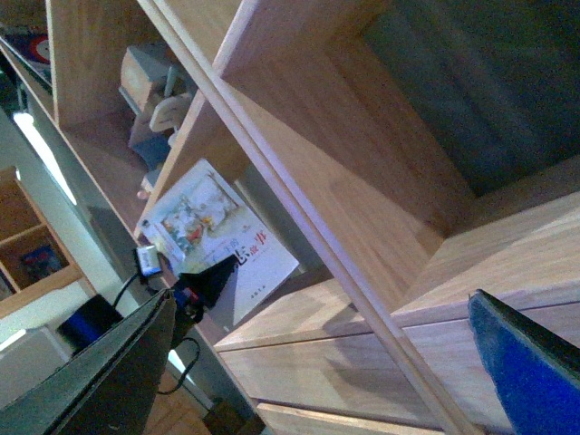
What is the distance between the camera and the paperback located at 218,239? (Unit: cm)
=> 49.6 cm
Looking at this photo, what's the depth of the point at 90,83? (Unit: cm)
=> 73.4 cm
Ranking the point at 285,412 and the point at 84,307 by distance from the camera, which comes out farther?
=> The point at 285,412
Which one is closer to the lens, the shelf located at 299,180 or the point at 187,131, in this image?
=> The shelf located at 299,180
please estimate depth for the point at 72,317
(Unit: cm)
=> 41.1 cm
